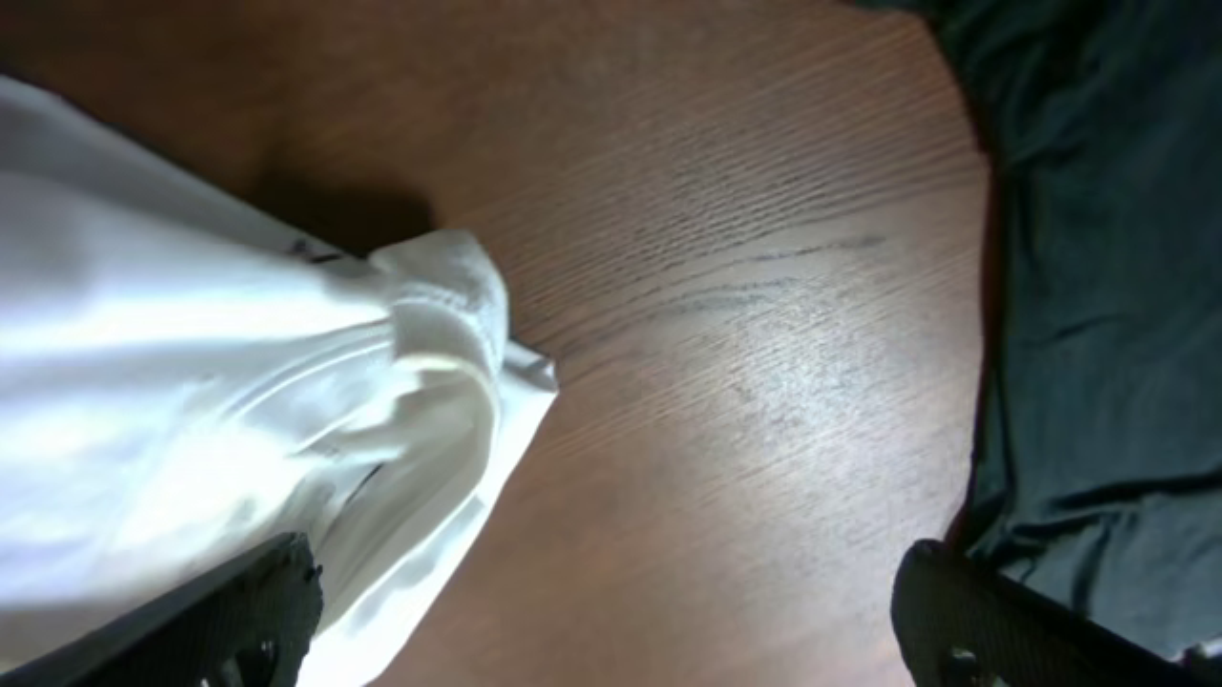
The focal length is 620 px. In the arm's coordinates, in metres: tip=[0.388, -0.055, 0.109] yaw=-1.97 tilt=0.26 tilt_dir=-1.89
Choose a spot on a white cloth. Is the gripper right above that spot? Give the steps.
White cloth: at (252, 397)
Going straight down, the gripper lands at: (515, 308)
Error right in the image ≈ -0.079 m
Error up in the image ≈ -0.017 m
Image right, in the arm's axes = (cos(yaw), sin(yaw)) = (cos(-1.97), sin(-1.97)) = (-0.389, -0.921)
Image up, in the arm's axes = (-sin(yaw), cos(yaw)) = (0.921, -0.389)
Move = error right × image right + error up × image up = -0.079 × (-0.389, -0.921) + (-0.017) × (0.921, -0.389) = (0.015, 0.079) m
Goal = tip + move = (0.388, -0.055) + (0.015, 0.079) = (0.403, 0.024) m
Distance to move = √(0.015² + 0.079²) = 0.080 m
Lined up (within 0.02 m)? 0.080 ≥ 0.02, so no
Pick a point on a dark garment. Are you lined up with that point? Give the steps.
Dark garment: at (1089, 73)
Going straight down, the gripper lands at: (515, 308)
Error right in the image ≈ 0.192 m
Error up in the image ≈ 0.071 m
Image right, in the arm's axes = (cos(yaw), sin(yaw)) = (cos(-1.97), sin(-1.97)) = (-0.389, -0.921)
Image up, in the arm's axes = (-sin(yaw), cos(yaw)) = (0.921, -0.389)
Move = error right × image right + error up × image up = 0.192 × (-0.389, -0.921) + 0.071 × (0.921, -0.389) = (-0.009, -0.204) m
Goal = tip + move = (0.388, -0.055) + (-0.009, -0.204) = (0.379, -0.259) m
Distance to move = √((-0.009)² + (-0.204)²) = 0.204 m
Lined up (within 0.02 m)? 0.204 ≥ 0.02, so no
